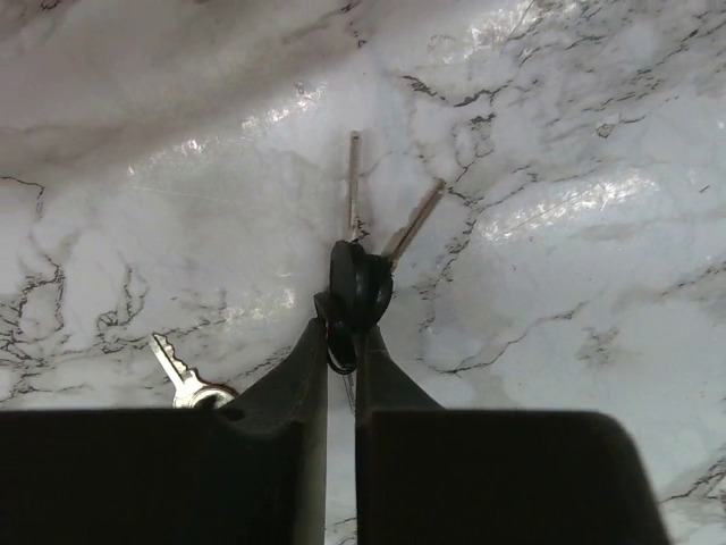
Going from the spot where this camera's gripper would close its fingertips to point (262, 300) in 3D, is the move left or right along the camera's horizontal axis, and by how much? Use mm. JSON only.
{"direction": "left", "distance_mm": 29}

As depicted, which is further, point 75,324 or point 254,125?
point 75,324

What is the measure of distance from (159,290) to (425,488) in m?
0.141

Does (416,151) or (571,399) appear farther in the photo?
(571,399)

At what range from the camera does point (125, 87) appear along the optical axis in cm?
12.9

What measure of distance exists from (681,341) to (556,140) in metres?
0.087

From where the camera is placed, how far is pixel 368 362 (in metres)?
0.106

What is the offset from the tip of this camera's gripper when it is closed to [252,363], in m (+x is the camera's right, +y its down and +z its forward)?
(-0.035, 0.012, 0.010)

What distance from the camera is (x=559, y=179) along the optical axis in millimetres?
137

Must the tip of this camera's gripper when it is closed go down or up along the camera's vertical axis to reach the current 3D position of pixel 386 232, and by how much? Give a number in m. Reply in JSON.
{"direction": "up", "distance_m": 0.033}

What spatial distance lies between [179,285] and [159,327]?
0.060ft

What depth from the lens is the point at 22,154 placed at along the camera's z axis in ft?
0.445

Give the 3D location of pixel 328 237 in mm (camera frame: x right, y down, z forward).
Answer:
(-12, -13, 144)

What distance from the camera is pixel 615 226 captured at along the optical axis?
142mm

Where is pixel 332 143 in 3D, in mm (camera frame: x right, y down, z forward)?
(-10, -40, 134)

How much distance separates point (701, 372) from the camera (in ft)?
0.524

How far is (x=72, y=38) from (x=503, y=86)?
0.124 meters

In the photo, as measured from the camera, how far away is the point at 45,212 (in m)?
0.142

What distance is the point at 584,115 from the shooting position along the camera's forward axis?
131mm

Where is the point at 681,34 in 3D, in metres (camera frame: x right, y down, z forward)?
(0.088, -0.068, 0.123)

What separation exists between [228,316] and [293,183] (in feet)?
0.169

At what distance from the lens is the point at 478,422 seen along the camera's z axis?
0.034 m

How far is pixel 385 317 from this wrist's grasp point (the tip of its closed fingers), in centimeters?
1.4

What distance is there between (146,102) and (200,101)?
16mm

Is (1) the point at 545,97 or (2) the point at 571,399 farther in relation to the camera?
(2) the point at 571,399
